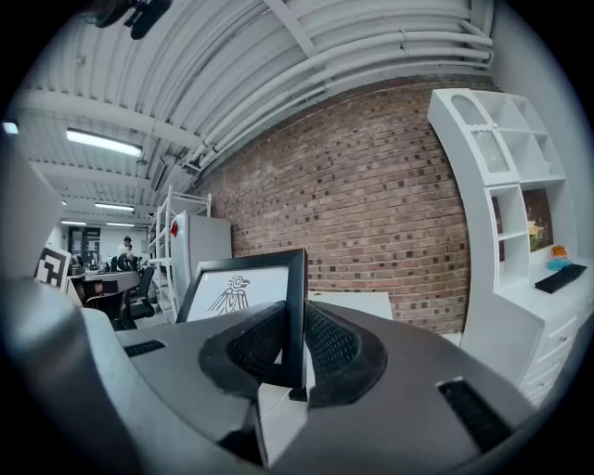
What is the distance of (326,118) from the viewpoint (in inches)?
41.88

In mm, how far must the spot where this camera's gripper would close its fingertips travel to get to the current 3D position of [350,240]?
939

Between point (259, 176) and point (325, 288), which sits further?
point (259, 176)

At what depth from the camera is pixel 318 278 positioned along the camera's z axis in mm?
1073

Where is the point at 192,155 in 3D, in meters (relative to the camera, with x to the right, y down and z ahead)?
(-1.498, -1.145, 1.573)

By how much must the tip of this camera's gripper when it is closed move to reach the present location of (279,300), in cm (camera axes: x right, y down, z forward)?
(-0.8, 0.4, 1.0)

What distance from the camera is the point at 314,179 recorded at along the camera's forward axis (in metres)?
1.115

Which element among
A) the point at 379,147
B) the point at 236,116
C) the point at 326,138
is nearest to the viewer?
the point at 379,147

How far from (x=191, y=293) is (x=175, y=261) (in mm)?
1570

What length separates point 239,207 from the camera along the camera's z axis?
5.195ft

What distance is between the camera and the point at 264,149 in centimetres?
143.1

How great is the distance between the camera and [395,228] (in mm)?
811

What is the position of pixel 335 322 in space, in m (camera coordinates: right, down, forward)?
(0.024, 0.054, 0.077)

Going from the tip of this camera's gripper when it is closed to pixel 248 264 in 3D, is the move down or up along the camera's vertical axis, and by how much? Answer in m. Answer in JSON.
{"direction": "up", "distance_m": 0.023}

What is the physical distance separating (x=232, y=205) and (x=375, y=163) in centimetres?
159.4

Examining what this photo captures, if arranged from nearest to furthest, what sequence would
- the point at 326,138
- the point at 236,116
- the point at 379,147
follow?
the point at 379,147, the point at 326,138, the point at 236,116

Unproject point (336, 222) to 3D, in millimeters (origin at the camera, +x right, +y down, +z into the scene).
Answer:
(289, -98, 1019)

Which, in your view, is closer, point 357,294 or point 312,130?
point 357,294

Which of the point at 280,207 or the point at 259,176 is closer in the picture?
the point at 280,207

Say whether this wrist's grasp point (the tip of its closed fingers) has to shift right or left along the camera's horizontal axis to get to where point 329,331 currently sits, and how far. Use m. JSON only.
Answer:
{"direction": "right", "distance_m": 0.028}

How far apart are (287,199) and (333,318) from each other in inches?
48.31

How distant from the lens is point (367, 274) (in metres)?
0.893

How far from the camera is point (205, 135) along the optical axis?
1609 millimetres

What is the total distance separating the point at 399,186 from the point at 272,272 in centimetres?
103.7

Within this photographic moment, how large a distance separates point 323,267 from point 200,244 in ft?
3.794

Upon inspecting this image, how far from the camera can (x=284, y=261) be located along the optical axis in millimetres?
131

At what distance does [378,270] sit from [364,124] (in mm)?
1131
